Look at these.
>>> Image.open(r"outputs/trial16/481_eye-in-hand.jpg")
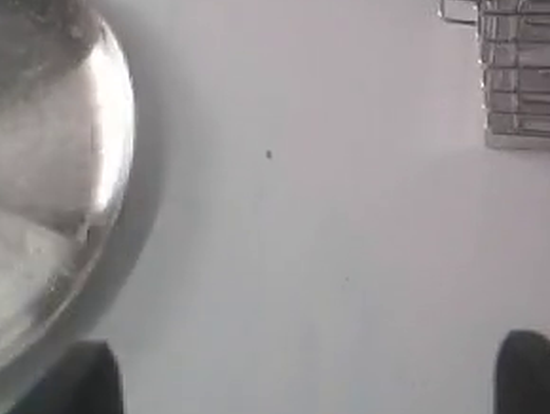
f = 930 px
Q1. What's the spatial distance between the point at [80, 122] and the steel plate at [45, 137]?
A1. The vector from the point at [80, 122] to the steel plate at [45, 137] has a length of 2.0 centimetres.

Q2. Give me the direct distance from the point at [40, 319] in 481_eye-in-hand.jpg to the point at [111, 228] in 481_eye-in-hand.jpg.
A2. In the real scene, the point at [40, 319] in 481_eye-in-hand.jpg and the point at [111, 228] in 481_eye-in-hand.jpg are separated by 5.3 centimetres, point to point.

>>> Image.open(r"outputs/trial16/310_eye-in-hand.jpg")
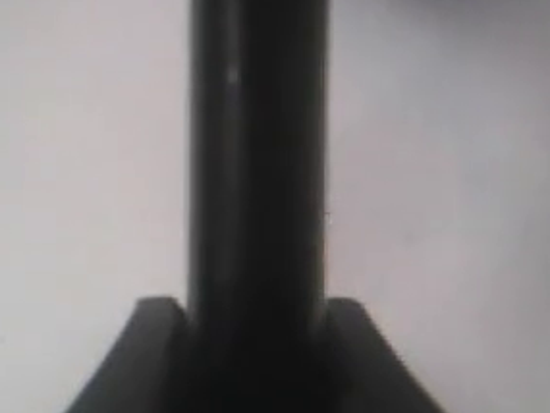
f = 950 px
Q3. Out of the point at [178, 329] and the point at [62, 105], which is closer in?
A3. Between the point at [178, 329] and the point at [62, 105], the one closer to the camera is the point at [178, 329].

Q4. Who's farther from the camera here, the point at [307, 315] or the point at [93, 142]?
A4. Of the point at [307, 315] and the point at [93, 142], the one sitting further away is the point at [93, 142].

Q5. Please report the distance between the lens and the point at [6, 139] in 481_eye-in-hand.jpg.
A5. Looking through the camera, the point at [6, 139] in 481_eye-in-hand.jpg is about 47.9 centimetres away.

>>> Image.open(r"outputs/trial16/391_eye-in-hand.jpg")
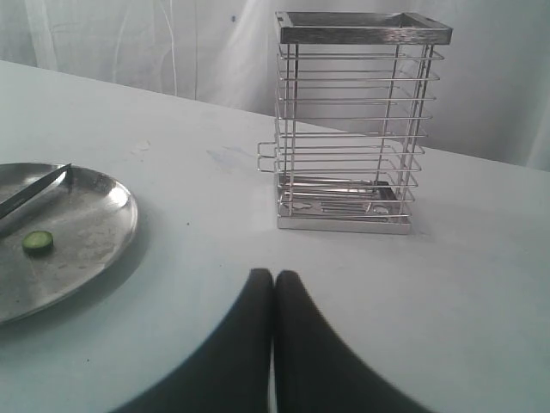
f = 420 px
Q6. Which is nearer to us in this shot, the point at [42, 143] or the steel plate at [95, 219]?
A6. In the depth comparison of the point at [42, 143] and the steel plate at [95, 219], the closer one is the steel plate at [95, 219].

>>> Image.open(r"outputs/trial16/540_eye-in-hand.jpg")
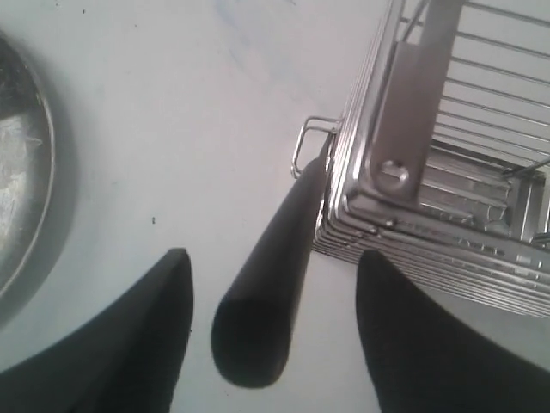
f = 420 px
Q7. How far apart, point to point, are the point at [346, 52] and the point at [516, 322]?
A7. The direct distance between the point at [346, 52] and the point at [516, 322] works out to 22.0 centimetres.

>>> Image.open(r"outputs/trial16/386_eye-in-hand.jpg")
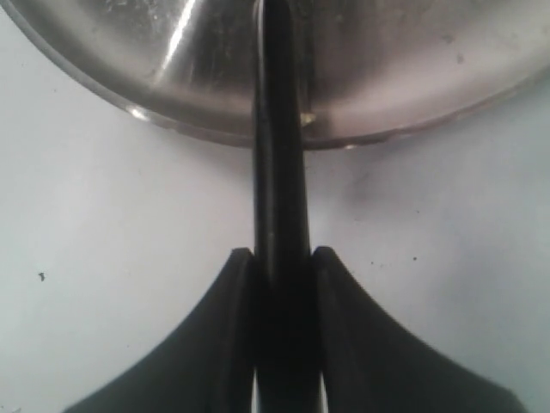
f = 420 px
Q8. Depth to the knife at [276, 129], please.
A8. Measured from the camera, the knife at [276, 129] is 11.6 centimetres away.

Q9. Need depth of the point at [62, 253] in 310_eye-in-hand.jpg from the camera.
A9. In camera coordinates, the point at [62, 253] in 310_eye-in-hand.jpg has a depth of 14.2 centimetres.

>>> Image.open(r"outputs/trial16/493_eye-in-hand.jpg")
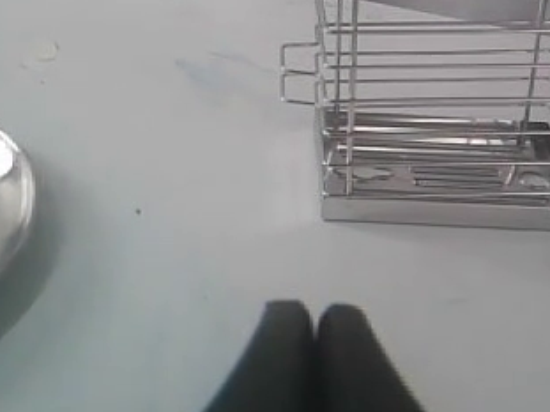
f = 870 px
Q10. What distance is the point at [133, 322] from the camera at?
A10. In camera coordinates, the point at [133, 322] has a depth of 38.9 centimetres.

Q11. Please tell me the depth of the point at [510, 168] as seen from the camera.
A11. The point at [510, 168] lies at roughly 48.4 centimetres from the camera.

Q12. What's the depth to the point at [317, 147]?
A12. The distance from the camera to the point at [317, 147] is 50.8 centimetres.

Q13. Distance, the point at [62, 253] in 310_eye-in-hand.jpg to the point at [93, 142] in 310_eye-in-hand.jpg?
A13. The 3D distance between the point at [62, 253] in 310_eye-in-hand.jpg and the point at [93, 142] in 310_eye-in-hand.jpg comes to 2.0 centimetres.

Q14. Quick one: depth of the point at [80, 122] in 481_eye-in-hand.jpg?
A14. The point at [80, 122] in 481_eye-in-hand.jpg is at a depth of 47.4 centimetres.

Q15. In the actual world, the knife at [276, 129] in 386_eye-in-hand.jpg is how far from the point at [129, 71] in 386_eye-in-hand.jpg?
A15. The distance from the knife at [276, 129] in 386_eye-in-hand.jpg to the point at [129, 71] in 386_eye-in-hand.jpg is 6.9 centimetres.

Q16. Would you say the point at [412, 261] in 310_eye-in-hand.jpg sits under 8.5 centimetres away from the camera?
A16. no

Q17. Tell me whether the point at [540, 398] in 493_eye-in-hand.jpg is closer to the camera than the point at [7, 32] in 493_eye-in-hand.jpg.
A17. yes

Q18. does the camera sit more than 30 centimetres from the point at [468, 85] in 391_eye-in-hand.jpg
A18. yes

